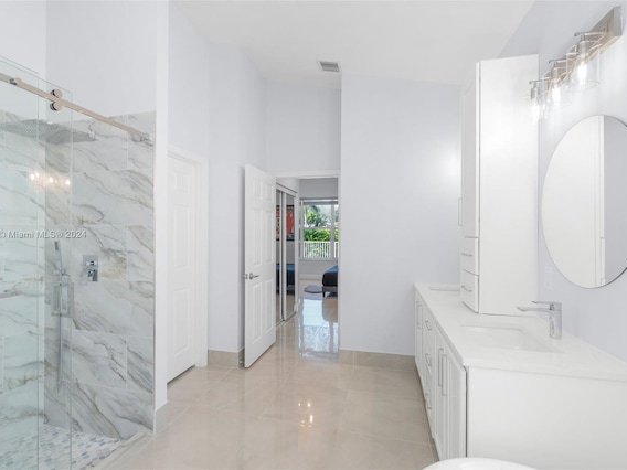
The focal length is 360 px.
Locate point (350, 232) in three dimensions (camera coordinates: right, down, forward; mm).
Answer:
(382, -29, 3819)

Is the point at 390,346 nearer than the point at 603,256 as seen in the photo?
No

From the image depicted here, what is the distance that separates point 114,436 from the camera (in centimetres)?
246

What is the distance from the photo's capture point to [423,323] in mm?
2932

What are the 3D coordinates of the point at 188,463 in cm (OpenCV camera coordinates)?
(-75, 136, 212)

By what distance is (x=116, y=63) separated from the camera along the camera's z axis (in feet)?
8.12

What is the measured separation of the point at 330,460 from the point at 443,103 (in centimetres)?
330

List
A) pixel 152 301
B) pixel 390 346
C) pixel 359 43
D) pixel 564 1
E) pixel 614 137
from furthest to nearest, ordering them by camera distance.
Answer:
pixel 390 346 > pixel 359 43 > pixel 152 301 > pixel 564 1 > pixel 614 137

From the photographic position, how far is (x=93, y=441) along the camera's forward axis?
2414mm

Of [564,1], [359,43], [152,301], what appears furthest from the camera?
[359,43]

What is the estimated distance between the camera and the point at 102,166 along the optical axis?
8.27ft

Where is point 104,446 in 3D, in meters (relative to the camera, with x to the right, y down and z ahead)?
(-1.40, 1.42, 2.36)

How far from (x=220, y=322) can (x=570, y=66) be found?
11.0 feet

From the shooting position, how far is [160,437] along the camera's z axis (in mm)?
2377

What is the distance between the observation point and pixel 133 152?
2.47 metres

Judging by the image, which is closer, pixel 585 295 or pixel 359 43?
pixel 585 295

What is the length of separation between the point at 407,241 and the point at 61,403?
315cm

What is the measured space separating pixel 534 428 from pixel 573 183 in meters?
1.14

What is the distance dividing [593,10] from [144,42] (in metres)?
2.53

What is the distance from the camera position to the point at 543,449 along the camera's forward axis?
144 centimetres

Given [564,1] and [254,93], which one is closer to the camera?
[564,1]

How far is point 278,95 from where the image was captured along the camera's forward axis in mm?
4477

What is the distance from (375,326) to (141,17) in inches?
132
